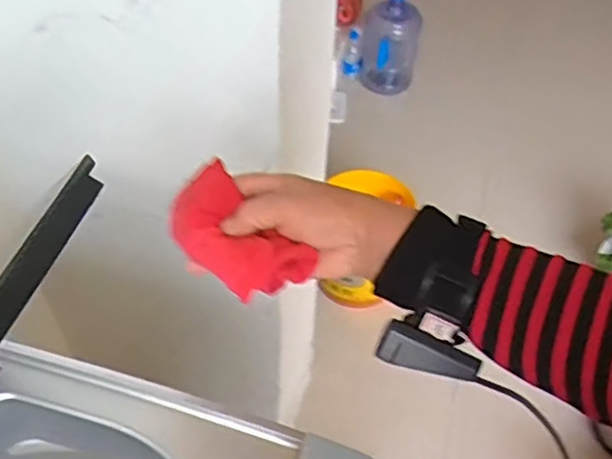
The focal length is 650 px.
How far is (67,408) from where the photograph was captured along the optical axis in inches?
22.59

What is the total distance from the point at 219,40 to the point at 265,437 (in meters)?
0.395

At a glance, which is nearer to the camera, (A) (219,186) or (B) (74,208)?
(B) (74,208)

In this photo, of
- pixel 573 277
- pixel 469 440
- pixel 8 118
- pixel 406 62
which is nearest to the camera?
pixel 573 277

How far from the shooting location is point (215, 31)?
25.89 inches

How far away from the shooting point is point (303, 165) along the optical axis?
1.040 m

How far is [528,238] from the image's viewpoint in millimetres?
2584

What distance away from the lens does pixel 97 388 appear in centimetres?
58.4

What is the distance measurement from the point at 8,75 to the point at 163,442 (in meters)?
0.490

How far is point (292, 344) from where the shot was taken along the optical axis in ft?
5.047

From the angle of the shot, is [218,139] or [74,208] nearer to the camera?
[74,208]

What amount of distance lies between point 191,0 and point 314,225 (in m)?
0.309

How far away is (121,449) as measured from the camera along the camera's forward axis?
1.987 ft

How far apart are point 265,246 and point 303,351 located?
3.638ft

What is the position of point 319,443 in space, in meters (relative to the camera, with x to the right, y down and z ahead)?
(0.012, 0.189, 0.570)

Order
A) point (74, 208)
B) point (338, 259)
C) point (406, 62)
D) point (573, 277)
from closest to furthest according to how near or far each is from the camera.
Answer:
point (74, 208)
point (573, 277)
point (338, 259)
point (406, 62)

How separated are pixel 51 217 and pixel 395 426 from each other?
1308mm

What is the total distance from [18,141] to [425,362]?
651 millimetres

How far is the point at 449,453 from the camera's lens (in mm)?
1457

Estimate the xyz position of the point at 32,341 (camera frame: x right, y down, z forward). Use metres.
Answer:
(-0.504, 0.206, 1.192)

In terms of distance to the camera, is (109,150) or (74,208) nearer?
(74,208)

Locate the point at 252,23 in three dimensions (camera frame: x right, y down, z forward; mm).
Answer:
(-53, -202, 633)

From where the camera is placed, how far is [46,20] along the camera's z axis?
70.5cm
